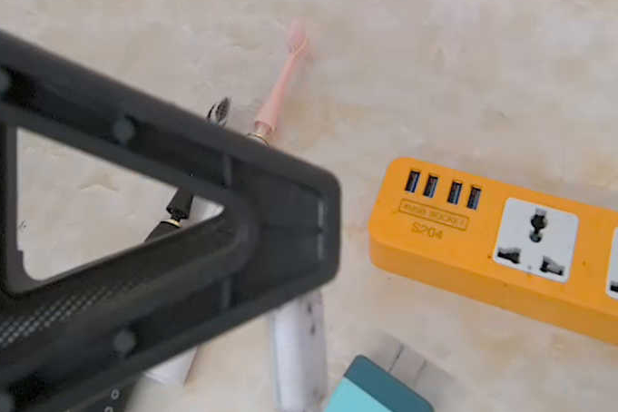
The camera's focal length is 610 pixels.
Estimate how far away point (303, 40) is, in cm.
39.9
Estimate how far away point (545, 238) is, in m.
0.287
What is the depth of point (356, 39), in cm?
40.0
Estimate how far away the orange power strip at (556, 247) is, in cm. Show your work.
Physical size ≈ 5.5 cm
Edge pixels: (534, 318), (571, 201)
Size in the image = √((571 - 534)² + (318 - 201)²) = 123 px
Distance from the camera = focal length × physical size / size in the image = 610 × 5.5 / 123 = 27.3 cm
